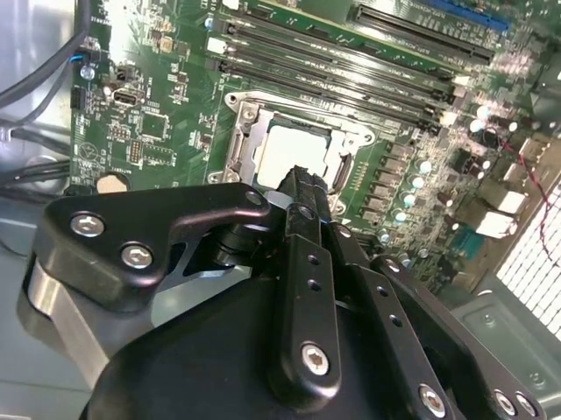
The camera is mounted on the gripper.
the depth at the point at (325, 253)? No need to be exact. 0.10 m.
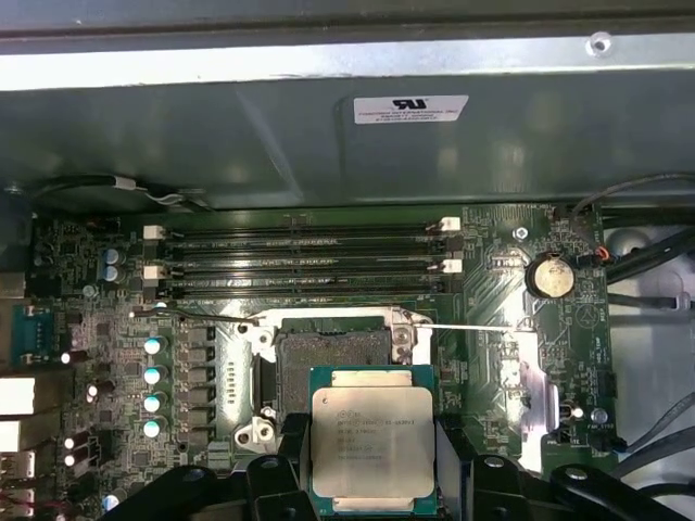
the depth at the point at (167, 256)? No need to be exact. 0.22 m.
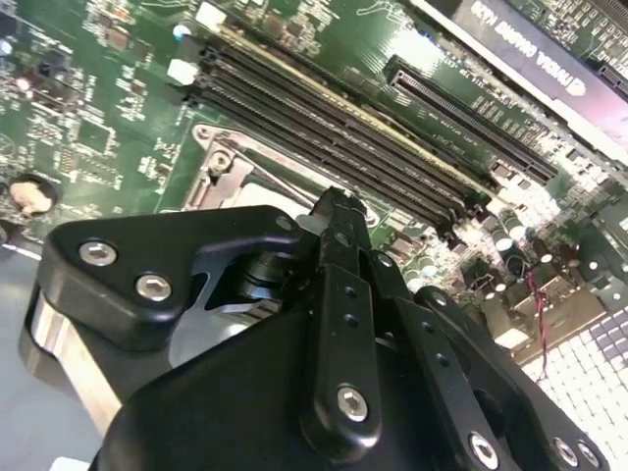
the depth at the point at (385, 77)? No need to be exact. 0.16 m.
